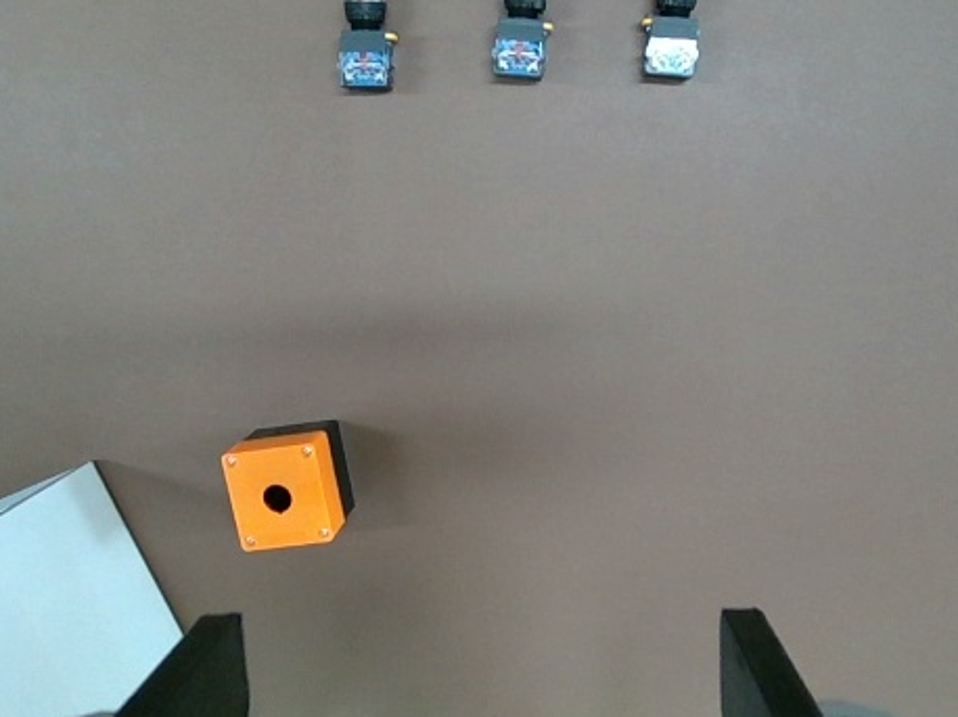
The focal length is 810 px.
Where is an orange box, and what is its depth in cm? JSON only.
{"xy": [291, 496], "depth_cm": 59.7}
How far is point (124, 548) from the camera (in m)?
0.66
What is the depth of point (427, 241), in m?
0.62
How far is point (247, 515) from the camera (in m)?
0.60
